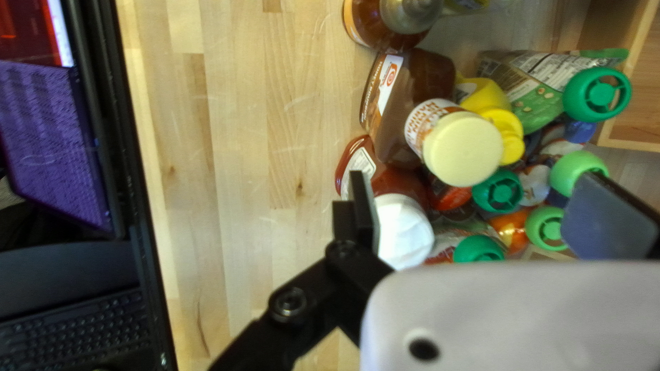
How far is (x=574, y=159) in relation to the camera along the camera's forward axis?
23.6cm

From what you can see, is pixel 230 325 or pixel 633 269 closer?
pixel 633 269

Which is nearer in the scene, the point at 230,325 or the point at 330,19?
the point at 330,19

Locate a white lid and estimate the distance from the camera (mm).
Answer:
(404, 234), 245 mm

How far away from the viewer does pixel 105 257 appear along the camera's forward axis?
64.1 cm

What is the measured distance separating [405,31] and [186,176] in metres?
0.274

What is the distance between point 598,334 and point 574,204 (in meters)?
0.099

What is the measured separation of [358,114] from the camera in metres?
0.365

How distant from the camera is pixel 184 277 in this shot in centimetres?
42.6

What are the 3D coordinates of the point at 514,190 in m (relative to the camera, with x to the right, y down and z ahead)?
(0.129, 0.007, 0.243)

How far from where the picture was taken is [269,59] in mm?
340

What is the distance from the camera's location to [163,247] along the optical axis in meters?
0.410

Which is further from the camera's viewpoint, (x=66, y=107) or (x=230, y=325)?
(x=230, y=325)

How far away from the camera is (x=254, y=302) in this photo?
44.6cm

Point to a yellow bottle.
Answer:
(509, 134)

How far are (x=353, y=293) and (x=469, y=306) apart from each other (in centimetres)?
3.7

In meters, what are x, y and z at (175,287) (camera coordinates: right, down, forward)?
(-0.177, 0.129, 0.432)

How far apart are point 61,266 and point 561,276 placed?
775 mm

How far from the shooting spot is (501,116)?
231 millimetres
